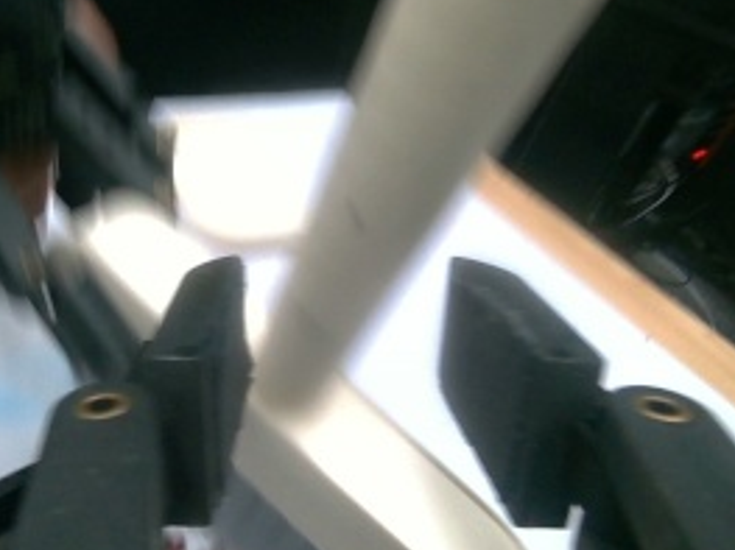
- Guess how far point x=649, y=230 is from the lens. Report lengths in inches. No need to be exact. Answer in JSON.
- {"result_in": 76}
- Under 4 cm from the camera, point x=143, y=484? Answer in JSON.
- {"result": false}
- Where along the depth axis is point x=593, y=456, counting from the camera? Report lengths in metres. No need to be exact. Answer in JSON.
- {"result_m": 0.07}
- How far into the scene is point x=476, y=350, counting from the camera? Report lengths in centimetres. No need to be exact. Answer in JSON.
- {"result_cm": 9}
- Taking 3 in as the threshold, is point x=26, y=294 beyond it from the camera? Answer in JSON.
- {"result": true}
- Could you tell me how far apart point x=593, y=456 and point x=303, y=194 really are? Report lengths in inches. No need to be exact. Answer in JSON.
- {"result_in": 18}
